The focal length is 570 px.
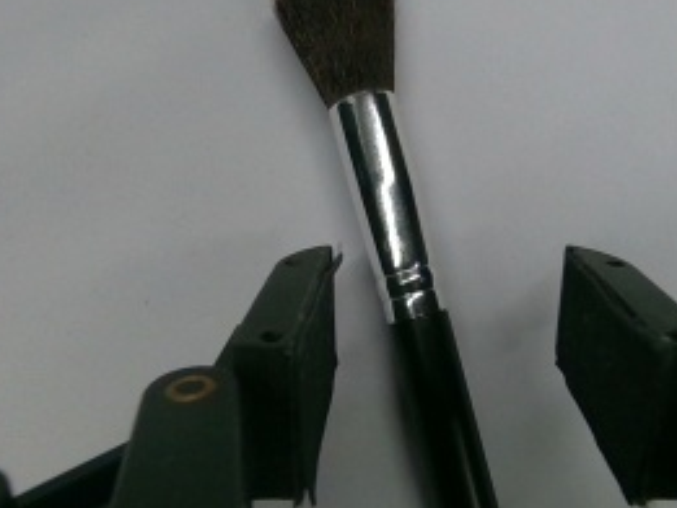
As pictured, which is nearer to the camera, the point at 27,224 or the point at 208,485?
the point at 208,485

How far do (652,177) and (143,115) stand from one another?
11.3 centimetres

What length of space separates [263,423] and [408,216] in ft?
0.179

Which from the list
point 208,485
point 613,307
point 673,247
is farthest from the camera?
point 673,247

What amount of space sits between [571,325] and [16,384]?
4.36 inches

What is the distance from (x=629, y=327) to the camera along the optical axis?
0.230 ft

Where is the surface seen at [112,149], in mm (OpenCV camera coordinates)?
(-49, -23, 128)

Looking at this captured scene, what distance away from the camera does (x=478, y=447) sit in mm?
107

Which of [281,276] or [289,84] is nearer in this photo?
[281,276]

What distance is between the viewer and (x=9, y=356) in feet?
0.405

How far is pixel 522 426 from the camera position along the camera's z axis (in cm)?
11.3

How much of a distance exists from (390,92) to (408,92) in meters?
0.010

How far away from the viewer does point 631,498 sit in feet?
0.233

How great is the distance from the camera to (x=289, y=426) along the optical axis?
0.071m

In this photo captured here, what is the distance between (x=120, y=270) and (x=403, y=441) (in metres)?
0.070

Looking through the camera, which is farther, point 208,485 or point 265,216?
point 265,216

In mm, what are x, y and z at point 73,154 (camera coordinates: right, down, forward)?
(-57, -22, 129)

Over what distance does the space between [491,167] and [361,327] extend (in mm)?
45

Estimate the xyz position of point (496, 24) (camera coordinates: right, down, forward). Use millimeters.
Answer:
(36, -52, 125)

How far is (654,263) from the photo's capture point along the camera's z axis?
115mm

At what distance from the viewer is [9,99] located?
0.132 meters

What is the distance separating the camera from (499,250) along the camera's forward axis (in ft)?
0.388

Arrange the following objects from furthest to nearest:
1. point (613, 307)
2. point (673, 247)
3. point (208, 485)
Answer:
1. point (673, 247)
2. point (613, 307)
3. point (208, 485)
